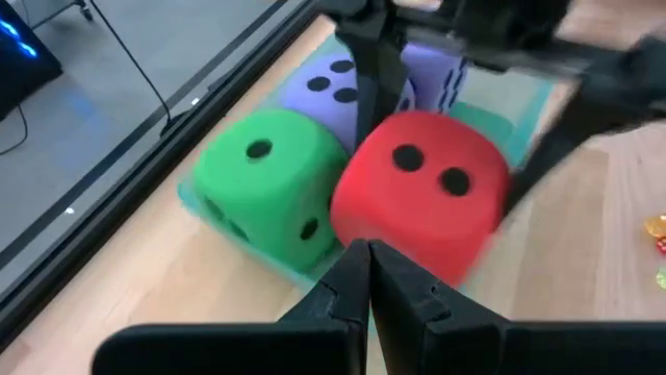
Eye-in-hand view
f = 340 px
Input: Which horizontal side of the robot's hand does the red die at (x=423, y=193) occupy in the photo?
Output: right
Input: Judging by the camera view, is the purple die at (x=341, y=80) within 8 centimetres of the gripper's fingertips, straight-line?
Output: no
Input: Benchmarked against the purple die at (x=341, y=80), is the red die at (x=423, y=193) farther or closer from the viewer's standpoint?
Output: closer
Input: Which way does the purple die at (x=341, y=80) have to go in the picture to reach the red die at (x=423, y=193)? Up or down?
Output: down
